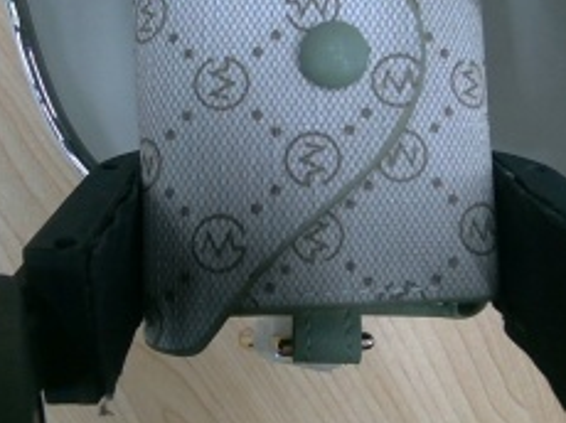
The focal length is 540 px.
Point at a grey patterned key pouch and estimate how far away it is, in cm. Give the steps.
Pixel: (313, 146)
Endpoints: (140, 106), (484, 93)
Span in pixels = sqrt((484 - 140)^2 + (106 - 93)^2) = 344 px
True span ≈ 5.3 cm
Depth = focal length * true span / span in pixels = 540 * 5.3 / 344 = 8.3 cm
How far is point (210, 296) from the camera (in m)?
0.080
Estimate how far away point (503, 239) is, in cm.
8.5
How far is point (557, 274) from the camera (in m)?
0.072
